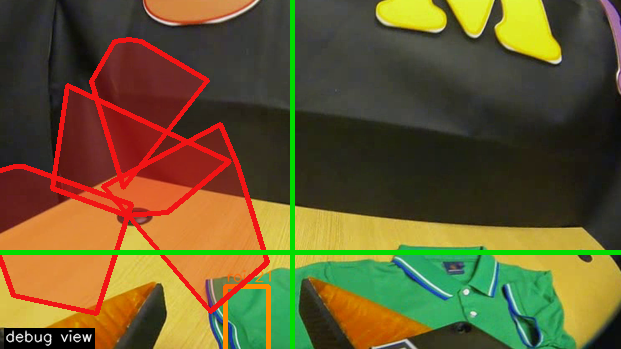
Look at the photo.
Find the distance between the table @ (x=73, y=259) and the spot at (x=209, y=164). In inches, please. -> 11.7 inches
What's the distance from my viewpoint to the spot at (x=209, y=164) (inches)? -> 17.9 inches
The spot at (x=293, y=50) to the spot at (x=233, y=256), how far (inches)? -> 13.7 inches
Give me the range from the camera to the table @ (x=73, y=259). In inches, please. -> 8.6 inches
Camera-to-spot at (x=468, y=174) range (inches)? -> 16.0 inches
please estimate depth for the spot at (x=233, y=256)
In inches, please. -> 12.5 inches
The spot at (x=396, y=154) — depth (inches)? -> 16.1 inches
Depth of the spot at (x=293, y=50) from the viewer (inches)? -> 14.7 inches
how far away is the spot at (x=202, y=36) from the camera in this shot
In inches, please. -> 14.6 inches
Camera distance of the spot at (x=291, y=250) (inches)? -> 13.9 inches
